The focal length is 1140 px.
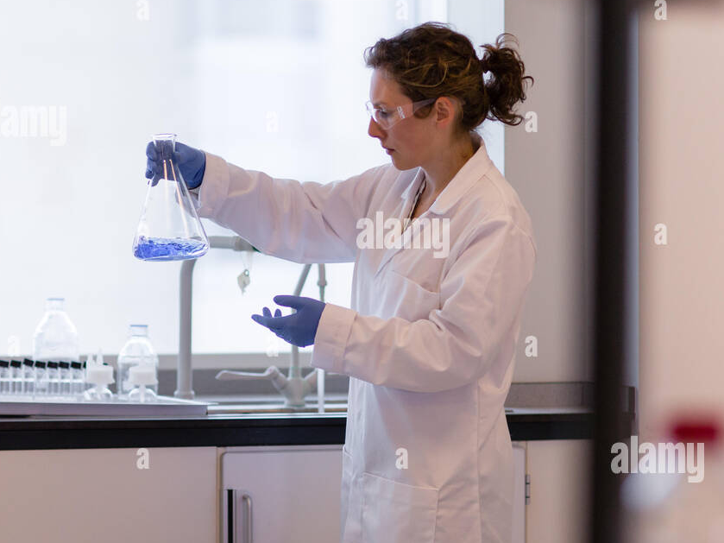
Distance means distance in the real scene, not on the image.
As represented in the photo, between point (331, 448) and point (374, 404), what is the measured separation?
0.46 metres

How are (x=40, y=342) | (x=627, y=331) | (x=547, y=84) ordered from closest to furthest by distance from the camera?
(x=627, y=331)
(x=547, y=84)
(x=40, y=342)

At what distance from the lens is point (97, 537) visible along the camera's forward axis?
1.93m

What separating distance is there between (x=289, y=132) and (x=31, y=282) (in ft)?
2.17

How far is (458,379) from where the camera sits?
1478 millimetres

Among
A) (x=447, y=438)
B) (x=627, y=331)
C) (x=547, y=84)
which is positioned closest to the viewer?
(x=627, y=331)

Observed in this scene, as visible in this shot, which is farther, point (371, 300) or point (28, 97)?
point (28, 97)

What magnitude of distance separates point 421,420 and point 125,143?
1259mm

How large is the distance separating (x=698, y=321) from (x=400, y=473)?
2.61ft

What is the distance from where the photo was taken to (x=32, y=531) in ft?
6.21

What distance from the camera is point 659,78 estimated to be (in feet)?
1.09

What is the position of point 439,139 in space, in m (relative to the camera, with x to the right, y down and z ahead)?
(0.11, -0.19, 1.61)

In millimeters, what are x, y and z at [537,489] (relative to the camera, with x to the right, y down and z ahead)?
(327, 406, 2107)

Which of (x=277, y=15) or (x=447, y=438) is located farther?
(x=277, y=15)

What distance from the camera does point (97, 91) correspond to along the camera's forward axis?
2.54 meters

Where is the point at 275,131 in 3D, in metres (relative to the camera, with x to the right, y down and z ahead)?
(-0.20, -0.32, 2.62)

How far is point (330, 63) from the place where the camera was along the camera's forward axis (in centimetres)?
265

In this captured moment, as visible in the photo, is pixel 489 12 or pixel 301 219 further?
pixel 489 12

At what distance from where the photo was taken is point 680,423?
152cm

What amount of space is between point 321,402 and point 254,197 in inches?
25.0

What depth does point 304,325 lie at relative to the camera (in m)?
1.46

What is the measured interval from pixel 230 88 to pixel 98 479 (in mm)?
1035

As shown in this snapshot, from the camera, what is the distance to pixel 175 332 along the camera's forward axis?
8.46ft
